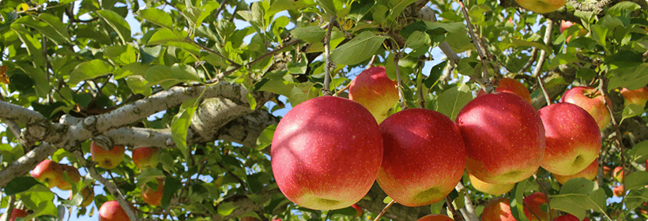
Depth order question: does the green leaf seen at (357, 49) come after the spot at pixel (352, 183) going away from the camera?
yes

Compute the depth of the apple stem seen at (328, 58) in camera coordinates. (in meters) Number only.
0.360

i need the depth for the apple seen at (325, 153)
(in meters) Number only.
0.320

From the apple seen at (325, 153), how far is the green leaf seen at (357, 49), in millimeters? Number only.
113

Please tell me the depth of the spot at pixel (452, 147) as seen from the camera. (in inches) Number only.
14.1

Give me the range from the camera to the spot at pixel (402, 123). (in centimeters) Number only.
36.8

